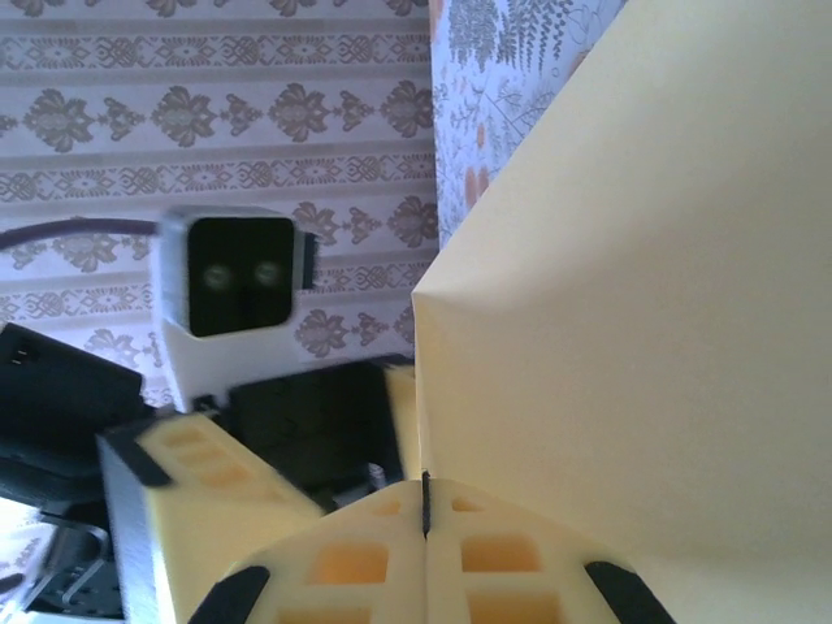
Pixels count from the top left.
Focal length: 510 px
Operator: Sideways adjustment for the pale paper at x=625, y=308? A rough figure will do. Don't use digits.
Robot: Right by six centimetres
